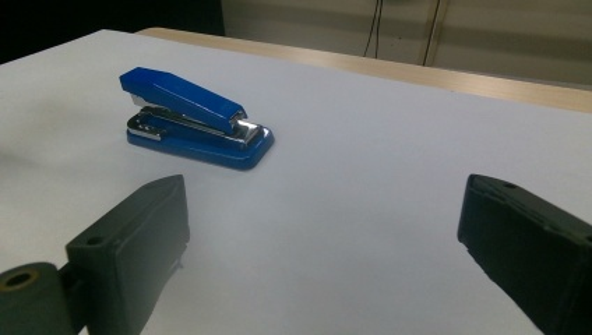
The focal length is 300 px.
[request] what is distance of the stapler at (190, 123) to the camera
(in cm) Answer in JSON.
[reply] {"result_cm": 25.2}
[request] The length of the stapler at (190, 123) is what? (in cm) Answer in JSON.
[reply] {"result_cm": 12.7}
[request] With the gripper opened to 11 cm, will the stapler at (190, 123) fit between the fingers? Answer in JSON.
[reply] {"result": true}
